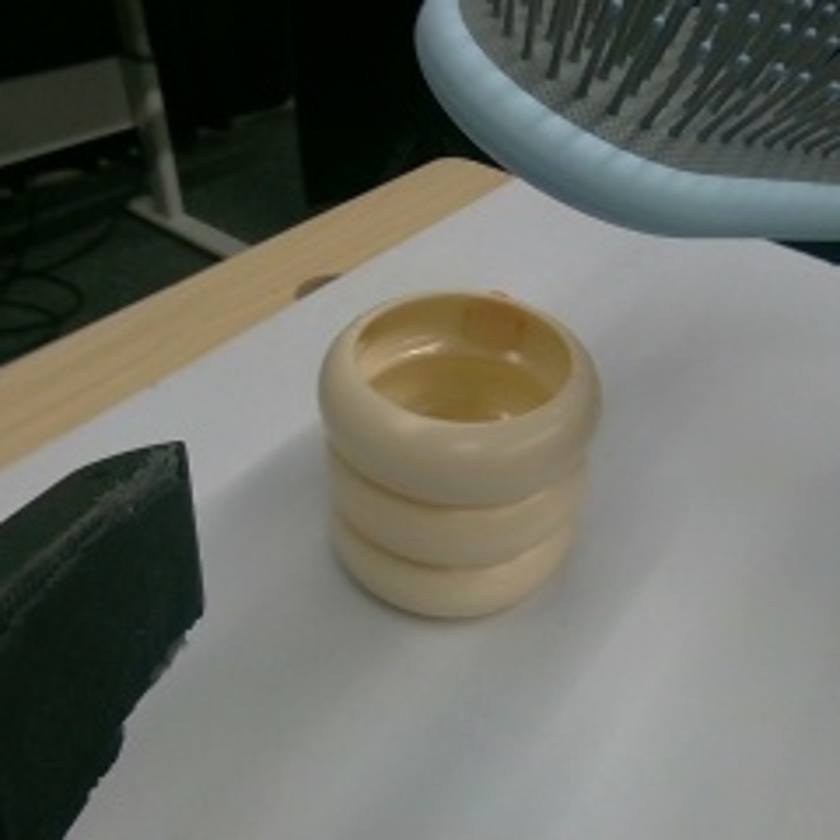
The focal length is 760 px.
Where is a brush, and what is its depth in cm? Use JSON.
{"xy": [705, 110], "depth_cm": 12.2}
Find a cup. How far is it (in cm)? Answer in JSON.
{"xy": [460, 453], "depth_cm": 24.3}
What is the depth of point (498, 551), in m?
0.27
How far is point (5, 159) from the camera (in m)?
1.46
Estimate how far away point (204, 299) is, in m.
0.49
